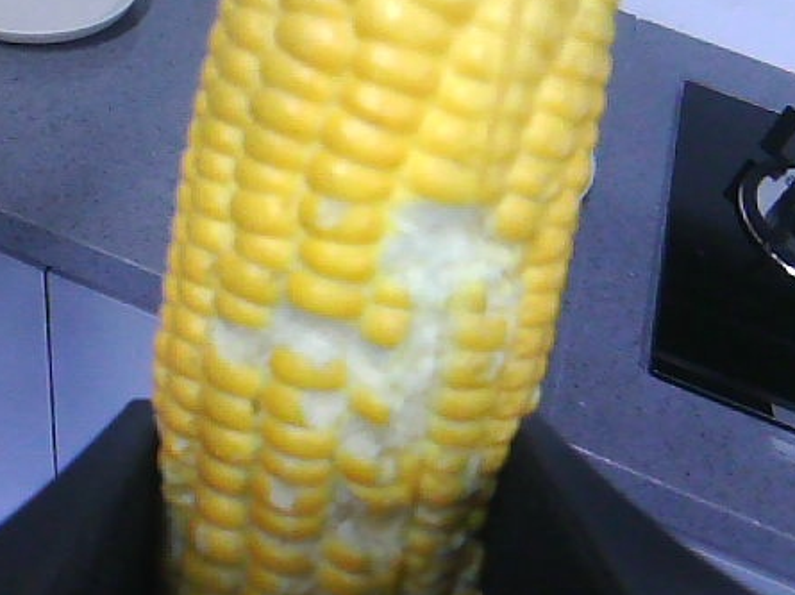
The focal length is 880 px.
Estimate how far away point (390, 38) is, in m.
0.081
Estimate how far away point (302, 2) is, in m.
0.083
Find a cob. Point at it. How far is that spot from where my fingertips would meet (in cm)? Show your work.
Where the fingertips would meet: at (337, 462), depth ~ 12.0 cm
Cob: at (401, 95), depth ~ 8.3 cm
Ahead = object depth - fingertip depth = 8.3 - 12.0 = -3.7 cm
Right of the fingertips ~ 0.6 cm
Down from the fingertips ~ -4.4 cm
Distance = sqrt(ahead**2 + right**2 + down**2) = sqrt((-3.7)**2 + 0.6**2 + (-4.4)**2) = 5.8 cm
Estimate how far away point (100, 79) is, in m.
0.715
